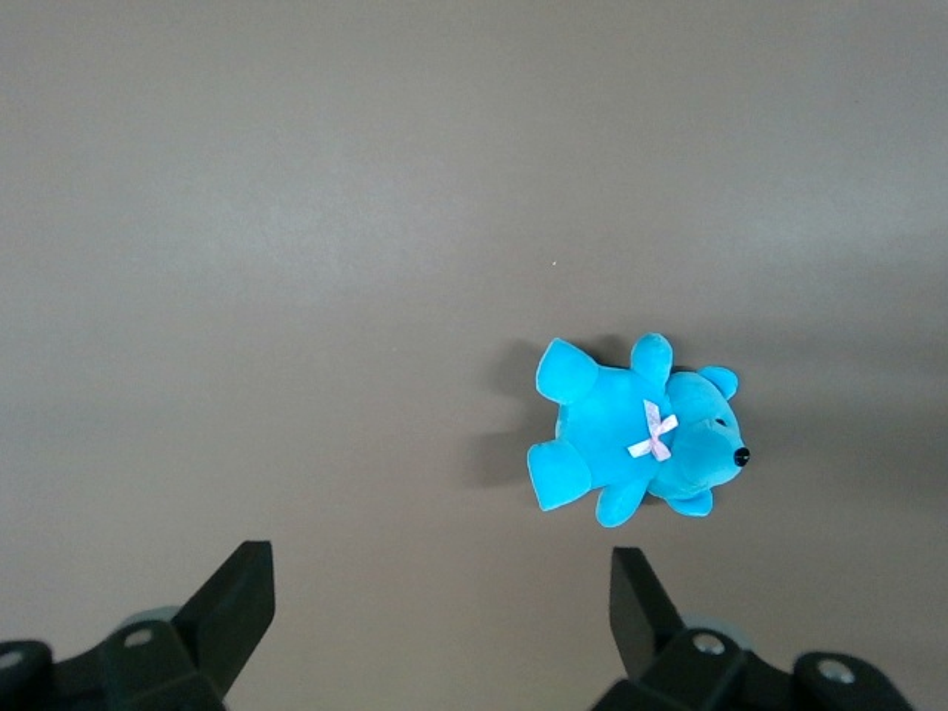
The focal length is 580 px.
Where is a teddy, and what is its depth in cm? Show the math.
Pixel: (631, 439)
Edges: (556, 434), (738, 425)
Span in the image = √((738 − 556)² + (434 − 425)²) = 182 px
True span ≈ 16.6 cm
Distance from the camera = focal length × true span ÷ span in the image = 580 × 16.6 ÷ 182 = 52.9 cm
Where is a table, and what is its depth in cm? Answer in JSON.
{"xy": [296, 221], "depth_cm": 53.3}
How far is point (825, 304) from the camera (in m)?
0.53
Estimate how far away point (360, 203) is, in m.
0.53
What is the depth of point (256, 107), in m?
0.52
